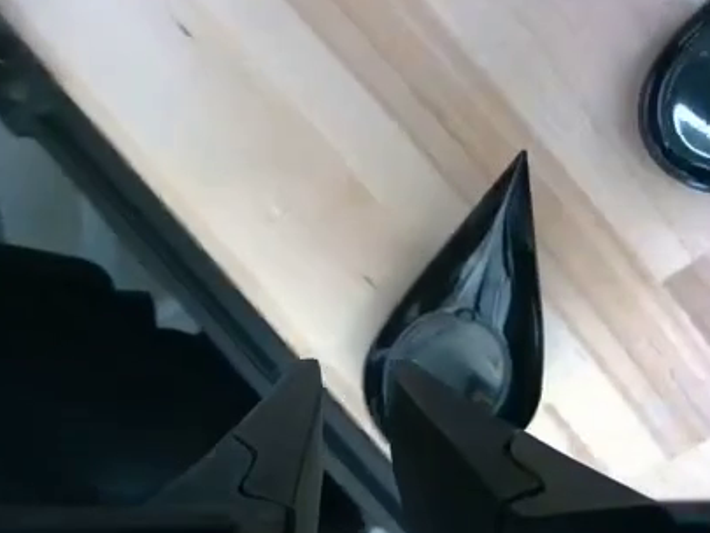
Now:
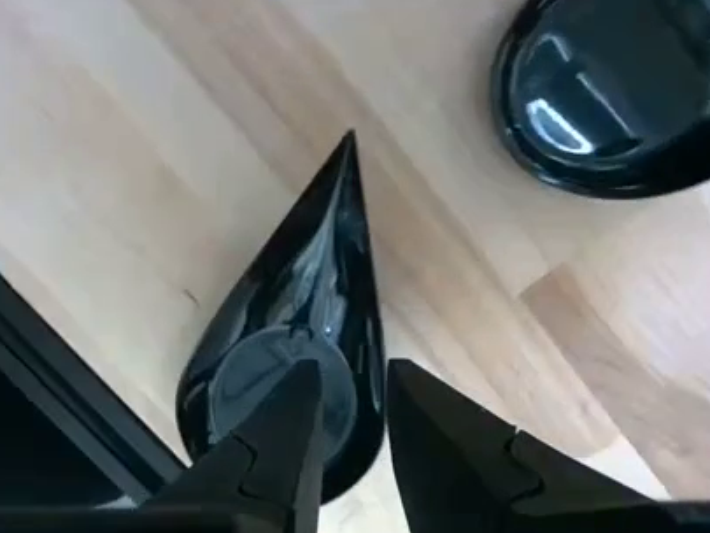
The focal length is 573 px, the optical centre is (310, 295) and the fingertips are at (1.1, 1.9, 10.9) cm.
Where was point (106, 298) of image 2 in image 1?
[301, 285]
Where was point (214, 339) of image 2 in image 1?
[395, 319]
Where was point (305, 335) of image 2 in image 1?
[469, 316]
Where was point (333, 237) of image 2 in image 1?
[502, 240]
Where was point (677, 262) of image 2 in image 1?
out of view
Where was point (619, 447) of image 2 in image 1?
out of view
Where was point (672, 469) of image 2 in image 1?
out of view
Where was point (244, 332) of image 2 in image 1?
[422, 310]
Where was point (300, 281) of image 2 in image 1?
[471, 274]
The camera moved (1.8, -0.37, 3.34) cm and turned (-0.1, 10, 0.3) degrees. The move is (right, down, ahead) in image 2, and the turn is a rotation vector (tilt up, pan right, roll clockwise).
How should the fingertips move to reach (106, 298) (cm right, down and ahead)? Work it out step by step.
Same point in image 1: (301, 285)
Lens distortion: small
Corrected for the turn = (301, 285) rotated by (0.1, -10, -0.3) degrees = (200, 284)
Parallax in x = 200 - 106 = 94 px
Pixels from centre = 200 - 310 = -110 px
Depth = (focal length * move right - pixels from centre * move ahead) / parallax = (573 * 1.8 - (-110) * 3.34) / 94 = (1031.4 - (-367.4)) / 94 = 1398.8 / 94 = 14.9 cm
Right of the camera = (x - centre x) * depth / focal length = (106 - 310) * 14.9 / 573 = -5.3 cm
Down from the camera = (y - centre y) * depth / focal length = (298 - 295) * 14.9 / 573 = 0.1 cm
Offset = (right, down, depth) - fingertips = (-5.3, 0.1, 14.9) - (1.1, 1.9, 10.9) = (-6.4, -1.8, 4.0) cm
Between the fingers? no
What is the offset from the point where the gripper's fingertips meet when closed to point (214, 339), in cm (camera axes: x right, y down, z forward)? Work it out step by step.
Same point in image 1: (395, 319)
Lens distortion: small
Corrected for the turn = (395, 319) rotated by (0.1, -10, -0.3) degrees = (294, 318)
Parallax in x = 294 - 214 = 80 px
Pixels from centre = 294 - 310 = -16 px
Depth = (focal length * move right - pixels from centre * move ahead) / parallax = (573 * 1.8 - (-16) * 3.34) / 80 = (1031.4 - (-53.44)) / 80 = 1084.84 / 80 = 13.6 cm
Right of the camera = (x - centre x) * depth / focal length = (214 - 310) * 13.6 / 573 = -2.3 cm
Down from the camera = (y - centre y) * depth / focal length = (339 - 295) * 13.6 / 573 = 1.0 cm
Offset = (right, down, depth) - fingertips = (-2.3, 1.0, 13.6) - (1.1, 1.9, 10.9) = (-3.4, -0.9, 2.7) cm
Between the fingers? no
